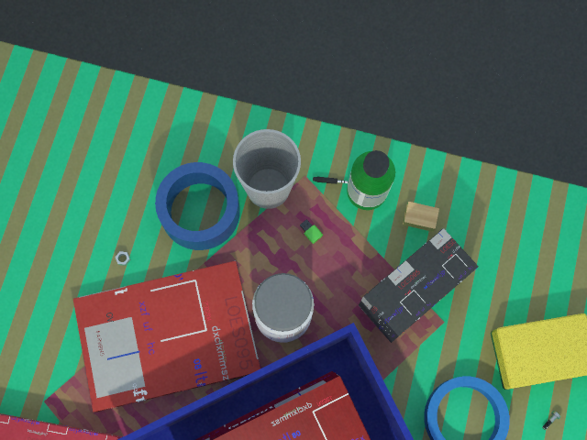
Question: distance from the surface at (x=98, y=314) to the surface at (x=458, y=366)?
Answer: 45.2 cm

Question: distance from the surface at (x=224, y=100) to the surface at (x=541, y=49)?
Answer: 119.7 cm

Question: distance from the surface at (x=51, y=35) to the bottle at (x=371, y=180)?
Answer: 132.1 cm

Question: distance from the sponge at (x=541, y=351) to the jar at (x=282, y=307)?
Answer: 32.4 cm

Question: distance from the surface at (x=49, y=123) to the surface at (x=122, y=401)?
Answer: 38.4 cm

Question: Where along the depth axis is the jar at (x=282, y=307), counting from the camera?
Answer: 94.9 cm

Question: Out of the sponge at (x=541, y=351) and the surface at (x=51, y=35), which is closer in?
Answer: the sponge at (x=541, y=351)

